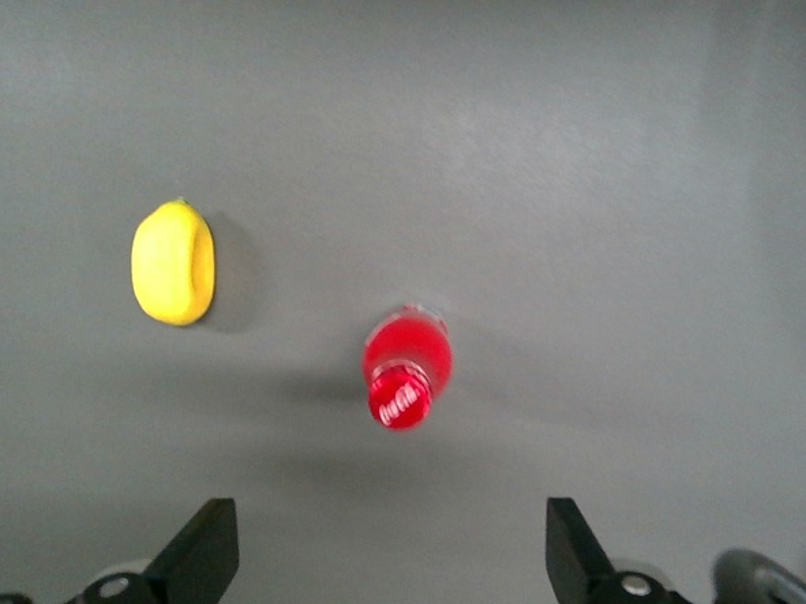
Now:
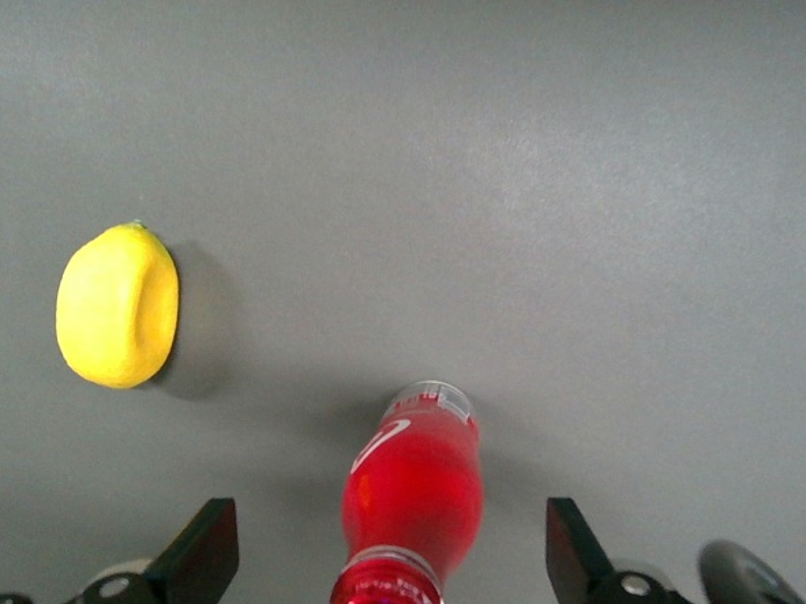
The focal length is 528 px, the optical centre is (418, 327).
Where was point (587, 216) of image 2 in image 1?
[513, 169]
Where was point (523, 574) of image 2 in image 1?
[489, 437]
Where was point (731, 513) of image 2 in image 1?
[632, 376]
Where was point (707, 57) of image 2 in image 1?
[589, 47]
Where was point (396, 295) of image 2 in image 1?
[378, 239]
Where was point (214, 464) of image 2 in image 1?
[253, 380]
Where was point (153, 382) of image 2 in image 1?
[201, 321]
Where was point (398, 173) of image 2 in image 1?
[372, 148]
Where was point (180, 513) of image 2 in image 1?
[230, 420]
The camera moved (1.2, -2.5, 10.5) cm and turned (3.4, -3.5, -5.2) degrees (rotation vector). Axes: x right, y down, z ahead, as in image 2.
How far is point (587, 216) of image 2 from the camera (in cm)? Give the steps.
Match in image 1: (513, 169)
Lens distortion: small
Corrected for the turn = (513, 169) rotated by (-3.4, 3.5, 5.2) degrees = (558, 211)
Disparity in x = 558 - 587 = -29 px
Pixels from centre = 558 - 418 = 140 px
Depth = (focal length * move right - pixels from centre * move ahead) / disparity = (528 * 1.2 - 140 * 10.5) / (-29) = (633.6 - 1470) / (-29) = -836.4 / (-29) = 28.8 cm
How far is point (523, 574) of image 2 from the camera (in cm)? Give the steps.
Match in image 1: (489, 437)
Lens distortion: small
Corrected for the turn = (489, 437) rotated by (-3.4, 3.5, 5.2) degrees = (511, 479)
Disparity in y = 479 - 574 = -95 px
Pixels from centre = 479 - 327 = 152 px
Depth = (focal length * move down - pixels from centre * move ahead) / disparity = (528 * (-2.5) - 152 * 10.5) / (-95) = (-1320 - 1596) / (-95) = -2916 / (-95) = 30.7 cm
